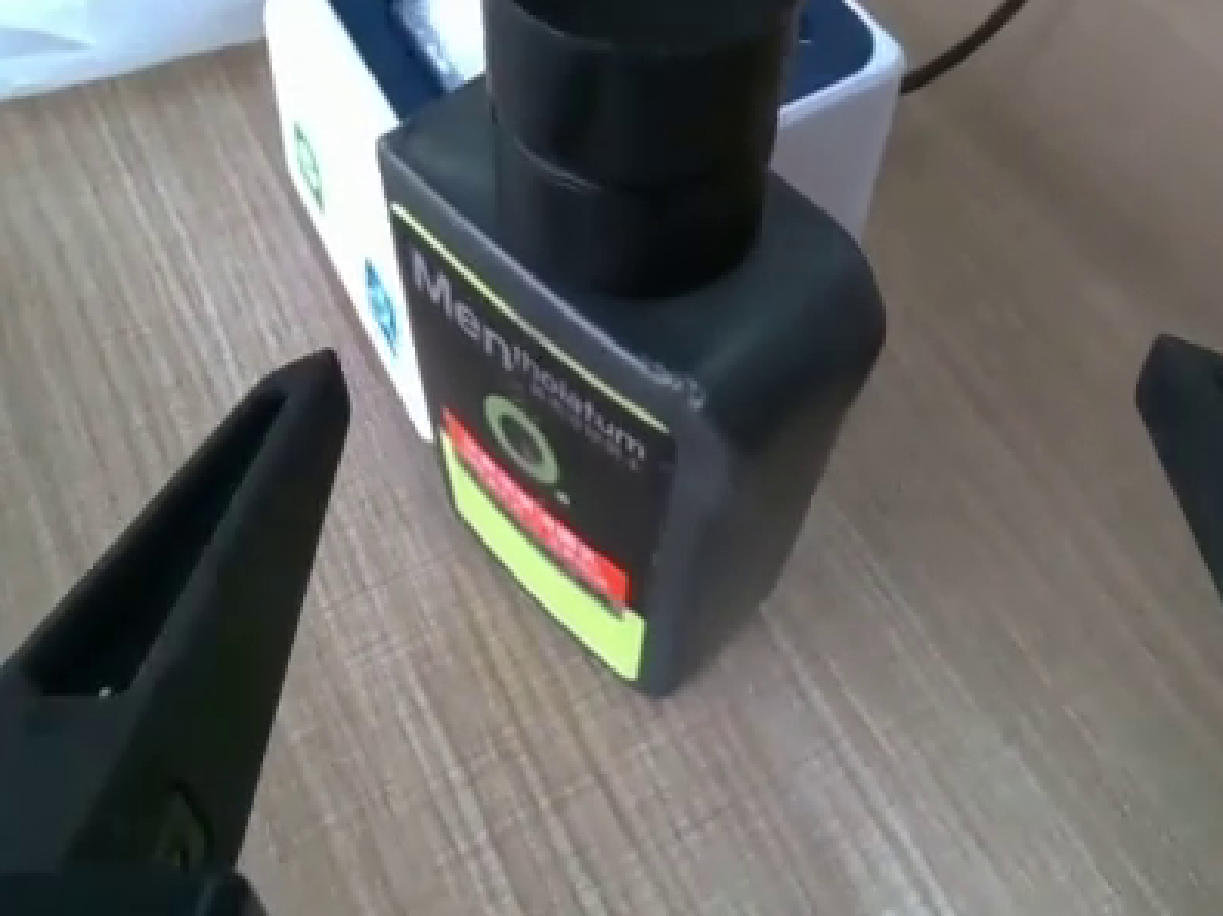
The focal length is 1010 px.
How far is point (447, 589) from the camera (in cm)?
20.0
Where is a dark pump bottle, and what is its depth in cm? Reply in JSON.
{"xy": [645, 304], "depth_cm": 12.2}
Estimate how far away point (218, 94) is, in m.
0.268
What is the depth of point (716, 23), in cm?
9.9
